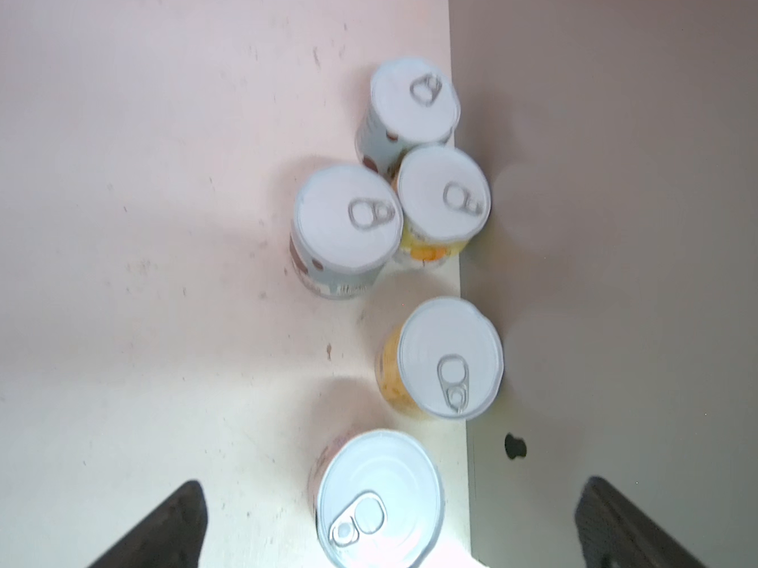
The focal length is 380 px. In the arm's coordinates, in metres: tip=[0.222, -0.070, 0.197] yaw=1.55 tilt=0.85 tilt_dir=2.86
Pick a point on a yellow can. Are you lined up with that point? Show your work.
Yellow can: at (440, 357)
Where the gripper would land if lowered vertically: (316, 465)
Gap right in the image ≈ 0.075 m
Gap up in the image ≈ 0.060 m
Image right, in the arm's axes = (cos(yaw), sin(yaw)) = (cos(1.55), sin(1.55)) = (0.021, 1.000)
Image up, in the arm's axes = (-sin(yaw), cos(yaw)) = (-1.000, 0.021)
Move = gap right × image right + gap up × image up = 0.075 × (0.021, 1.000) + 0.060 × (-1.000, 0.021) = (-0.058, 0.076) m
Goal = tip + move = (0.222, -0.070) + (-0.058, 0.076) = (0.164, 0.006) m
Length of the move = √((-0.058)² + 0.076²) = 0.096 m
Lined up (within 0.02 m)? 0.096 ≥ 0.02, so no
